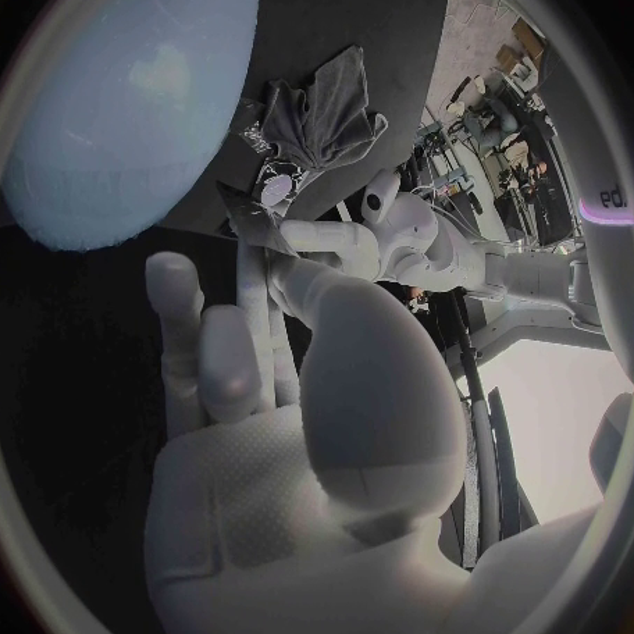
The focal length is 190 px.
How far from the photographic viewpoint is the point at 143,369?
15.70 inches

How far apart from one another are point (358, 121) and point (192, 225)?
39.8 centimetres

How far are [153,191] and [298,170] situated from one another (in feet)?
1.208

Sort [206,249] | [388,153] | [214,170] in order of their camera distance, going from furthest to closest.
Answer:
[206,249] → [388,153] → [214,170]

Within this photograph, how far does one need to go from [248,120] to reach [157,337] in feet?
1.887

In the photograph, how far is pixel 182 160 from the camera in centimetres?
6.8

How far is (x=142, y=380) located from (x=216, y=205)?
45.3cm

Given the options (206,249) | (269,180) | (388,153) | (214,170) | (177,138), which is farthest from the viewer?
(206,249)

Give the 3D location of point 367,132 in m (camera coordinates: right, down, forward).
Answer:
(0.111, -0.312, 0.316)

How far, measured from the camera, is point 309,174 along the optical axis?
1.285 feet

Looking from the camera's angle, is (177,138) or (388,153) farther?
(388,153)

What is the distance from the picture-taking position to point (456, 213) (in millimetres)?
1105

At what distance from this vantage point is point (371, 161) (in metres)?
0.482

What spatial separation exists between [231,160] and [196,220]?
0.139 metres

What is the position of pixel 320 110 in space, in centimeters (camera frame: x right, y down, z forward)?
(1.0, -28.7, 24.9)

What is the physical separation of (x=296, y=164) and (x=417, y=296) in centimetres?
152.8

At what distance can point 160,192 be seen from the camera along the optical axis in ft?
0.226

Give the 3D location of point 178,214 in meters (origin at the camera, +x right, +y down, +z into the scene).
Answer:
(-0.270, -0.163, 0.284)

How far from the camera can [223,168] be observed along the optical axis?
26.9 centimetres

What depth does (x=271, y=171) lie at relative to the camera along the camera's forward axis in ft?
1.094

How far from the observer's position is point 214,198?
313mm

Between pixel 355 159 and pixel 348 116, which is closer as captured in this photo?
pixel 348 116
